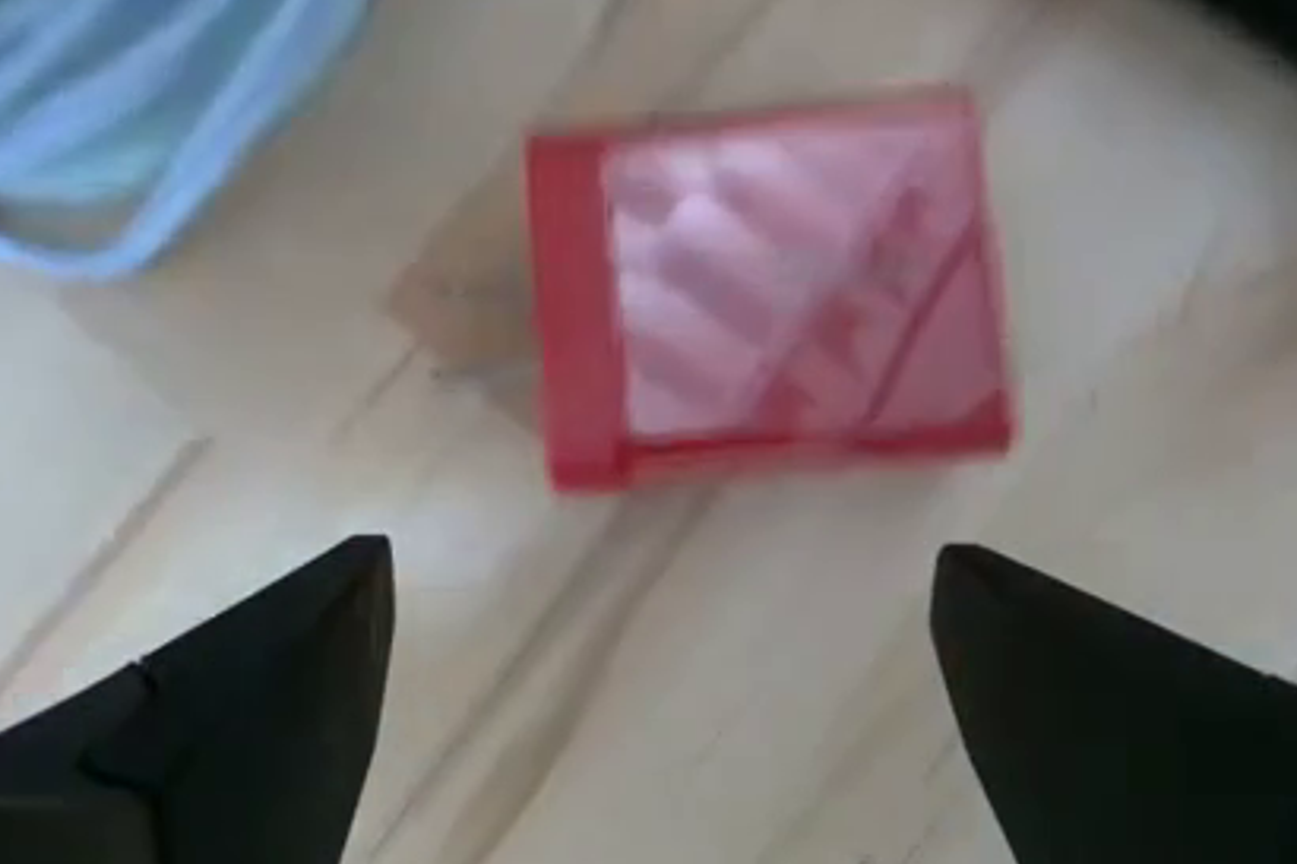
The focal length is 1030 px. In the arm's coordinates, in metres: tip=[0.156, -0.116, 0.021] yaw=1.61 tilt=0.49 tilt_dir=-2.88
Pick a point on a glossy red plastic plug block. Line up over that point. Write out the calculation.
Glossy red plastic plug block: pixel (770, 311)
Spot straight below the gripper: (676, 568)
Gap right in the picture ≈ 0.012 m
Gap up in the picture ≈ 0.031 m
Picture right, in the arm's axes = (cos(yaw), sin(yaw)) = (cos(1.61), sin(1.61)) = (-0.039, 0.999)
Picture up, in the arm's axes = (-sin(yaw), cos(yaw)) = (-0.999, -0.039)
Move = gap right × picture right + gap up × picture up = 0.012 × (-0.039, 0.999) + 0.031 × (-0.999, -0.039) = (-0.031, 0.011) m
Target = tip + move = (0.156, -0.116) + (-0.031, 0.011) = (0.125, -0.105) m
Distance to move = √((-0.031)² + 0.011²) = 0.033 m
Lined up to begin with (within 0.02 m)? 0.033 ≥ 0.02, so no
